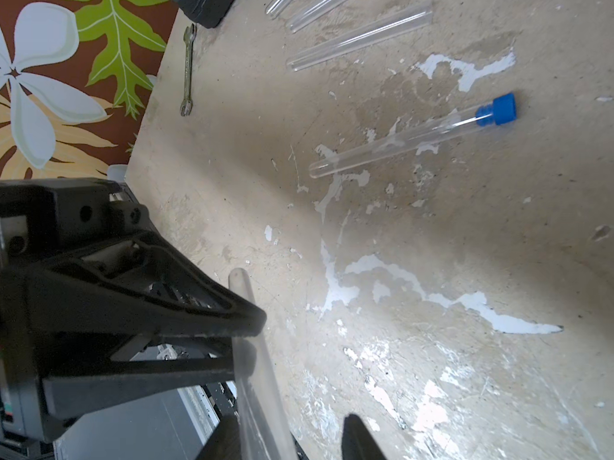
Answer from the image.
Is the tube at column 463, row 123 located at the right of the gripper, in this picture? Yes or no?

yes

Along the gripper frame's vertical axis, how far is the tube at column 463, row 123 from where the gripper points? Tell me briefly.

Around 7.5 centimetres up, I think.

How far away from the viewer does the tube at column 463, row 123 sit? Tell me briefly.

It's 21.1 centimetres away.

